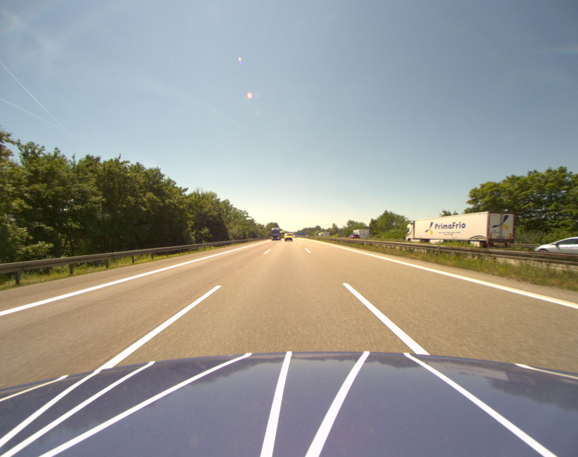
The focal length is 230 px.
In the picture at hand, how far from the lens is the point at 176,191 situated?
2772 cm

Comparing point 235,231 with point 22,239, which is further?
point 235,231

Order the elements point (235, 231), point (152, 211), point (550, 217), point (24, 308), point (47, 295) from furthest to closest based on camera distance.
point (235, 231)
point (550, 217)
point (152, 211)
point (47, 295)
point (24, 308)

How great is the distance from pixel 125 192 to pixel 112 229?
3.66m

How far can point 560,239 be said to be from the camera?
24.3 metres

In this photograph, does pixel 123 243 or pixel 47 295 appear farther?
pixel 123 243

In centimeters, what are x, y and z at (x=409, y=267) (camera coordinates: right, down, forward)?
(551, 182, 1037)

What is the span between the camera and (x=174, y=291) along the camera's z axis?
22.6ft

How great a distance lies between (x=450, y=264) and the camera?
10699mm

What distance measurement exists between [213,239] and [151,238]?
48.4ft

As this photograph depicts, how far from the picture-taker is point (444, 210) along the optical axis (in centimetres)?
4613

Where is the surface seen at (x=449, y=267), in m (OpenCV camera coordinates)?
(7.18, 1.78, 10.19)

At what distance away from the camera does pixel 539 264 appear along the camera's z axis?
23.6 feet

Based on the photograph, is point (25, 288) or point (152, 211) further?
point (152, 211)

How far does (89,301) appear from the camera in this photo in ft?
19.9

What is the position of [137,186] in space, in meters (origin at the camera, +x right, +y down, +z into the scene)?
(-13.38, -3.63, 20.37)

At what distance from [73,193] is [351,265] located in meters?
19.3

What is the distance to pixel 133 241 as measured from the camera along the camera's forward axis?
65.1 ft

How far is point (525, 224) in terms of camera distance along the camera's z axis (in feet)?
68.7

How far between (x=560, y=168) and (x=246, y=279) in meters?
42.2

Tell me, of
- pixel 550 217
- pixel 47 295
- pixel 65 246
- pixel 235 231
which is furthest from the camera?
pixel 235 231

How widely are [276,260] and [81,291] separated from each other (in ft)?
30.9

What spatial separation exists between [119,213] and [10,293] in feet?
40.2
